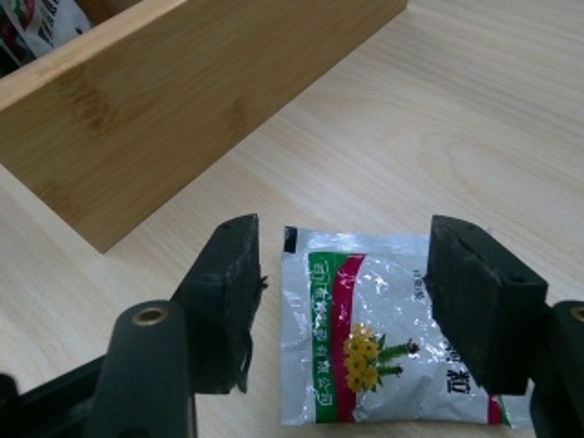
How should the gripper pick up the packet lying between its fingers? Gently, without tearing or puncturing it
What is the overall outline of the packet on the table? Roughly rectangular
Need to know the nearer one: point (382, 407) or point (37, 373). Point (382, 407)
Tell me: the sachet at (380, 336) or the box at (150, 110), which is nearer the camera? The sachet
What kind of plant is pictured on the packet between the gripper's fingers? A yellow flower with green leaves
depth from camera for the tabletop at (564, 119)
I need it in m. 0.188 m
